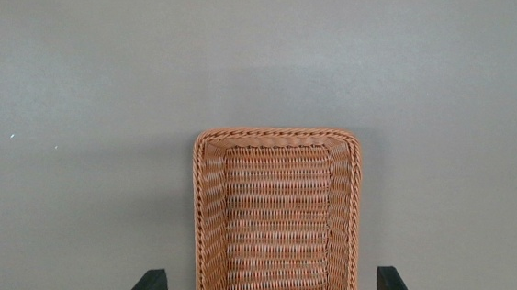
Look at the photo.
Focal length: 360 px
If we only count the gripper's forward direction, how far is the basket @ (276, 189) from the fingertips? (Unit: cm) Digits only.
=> 40.1
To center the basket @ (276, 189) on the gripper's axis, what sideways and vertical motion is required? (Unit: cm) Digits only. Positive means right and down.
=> -1.6, 5.9
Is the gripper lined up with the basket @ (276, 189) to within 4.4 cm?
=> no
